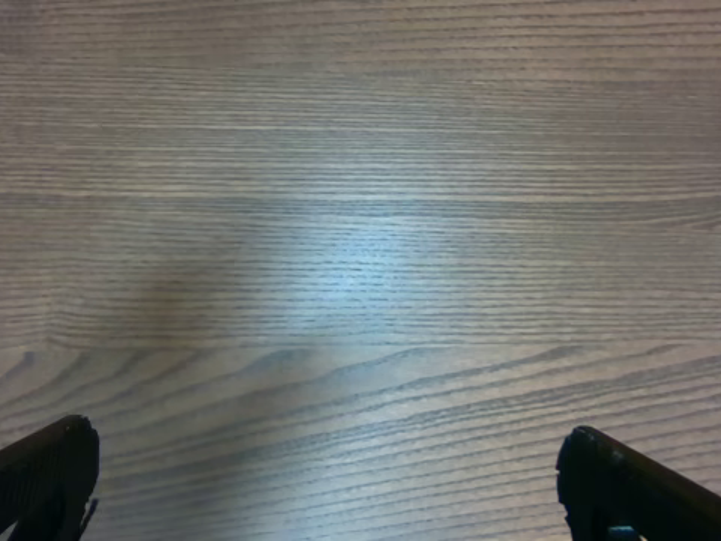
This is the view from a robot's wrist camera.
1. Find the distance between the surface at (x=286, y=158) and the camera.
29.8 cm
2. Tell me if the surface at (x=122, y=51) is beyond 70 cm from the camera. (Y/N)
N
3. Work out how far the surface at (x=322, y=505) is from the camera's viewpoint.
29.0 cm
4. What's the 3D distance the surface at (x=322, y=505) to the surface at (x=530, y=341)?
16.6 cm
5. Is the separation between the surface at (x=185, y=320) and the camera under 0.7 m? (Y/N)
Y
